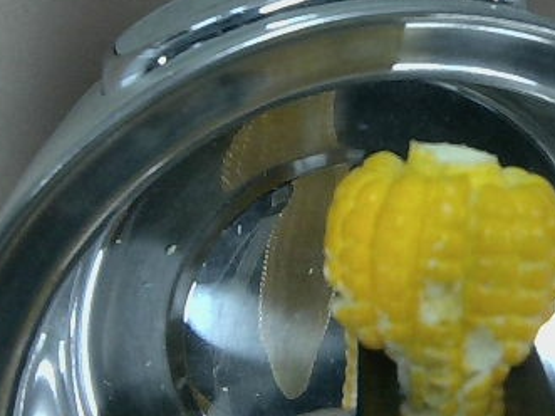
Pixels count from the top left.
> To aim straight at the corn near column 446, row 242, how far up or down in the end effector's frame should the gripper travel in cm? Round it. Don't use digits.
Three centimetres up.
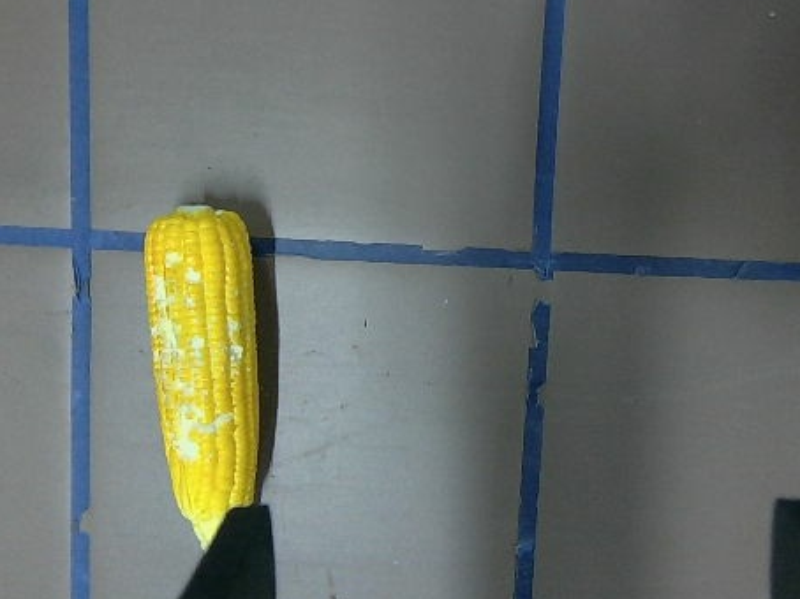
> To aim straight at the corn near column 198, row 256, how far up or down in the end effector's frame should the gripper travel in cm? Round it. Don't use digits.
Two centimetres up.
